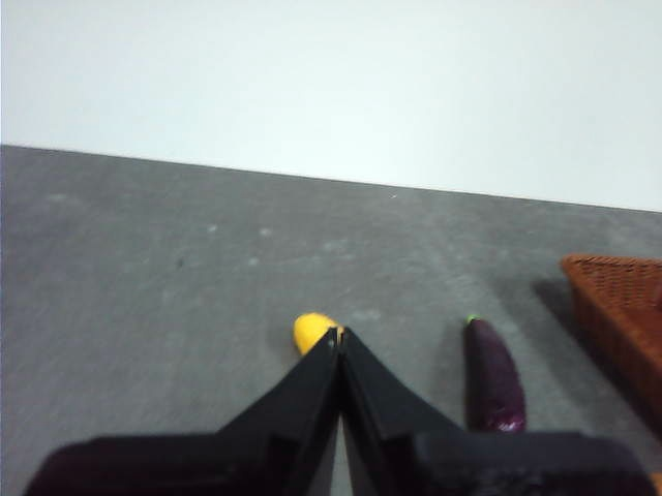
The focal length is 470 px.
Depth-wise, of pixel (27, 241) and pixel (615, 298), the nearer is pixel (27, 241).
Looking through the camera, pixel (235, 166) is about 72 cm away.
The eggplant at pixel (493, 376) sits 39 cm from the camera.
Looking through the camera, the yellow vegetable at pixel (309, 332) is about 40 cm away.
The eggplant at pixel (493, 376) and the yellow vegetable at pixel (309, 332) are 16 cm apart.
